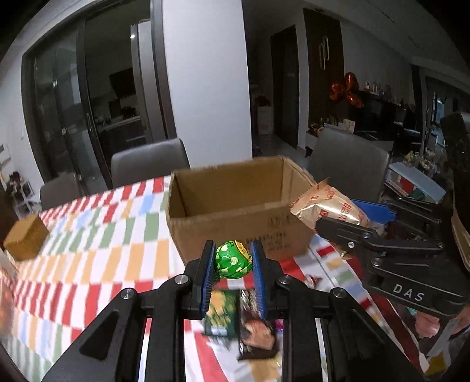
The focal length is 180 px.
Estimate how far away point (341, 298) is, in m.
0.059
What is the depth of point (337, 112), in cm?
210.8
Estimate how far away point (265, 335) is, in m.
0.199
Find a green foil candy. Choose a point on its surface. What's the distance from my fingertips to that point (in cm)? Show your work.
Where the fingertips would meet: pixel (232, 247), depth: about 13.1 cm
Green foil candy: pixel (233, 259), depth: about 10.3 cm
Forward = object depth - fingertip depth = 10.3 - 13.1 = -2.8 cm
Right of the fingertips: about 0.1 cm
Down from the fingertips: about 0.1 cm
Distance = sqrt(forward^2 + right^2 + down^2) = sqrt((-2.8)^2 + 0.1^2 + 0.1^2) = 2.8 cm
